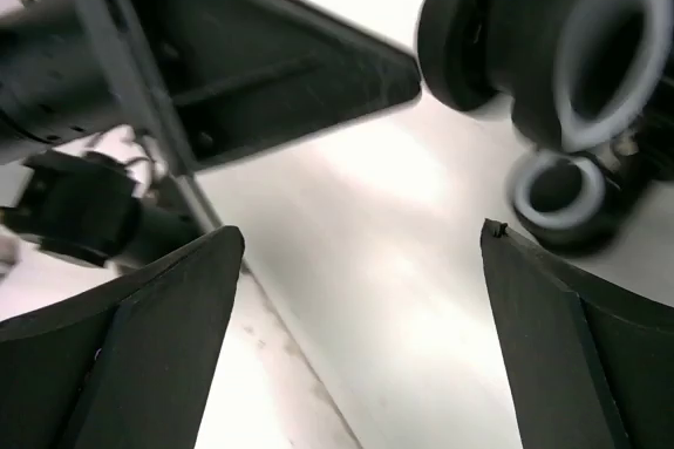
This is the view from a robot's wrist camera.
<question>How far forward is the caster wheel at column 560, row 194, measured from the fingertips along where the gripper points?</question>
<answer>Around 2.9 inches forward.</answer>
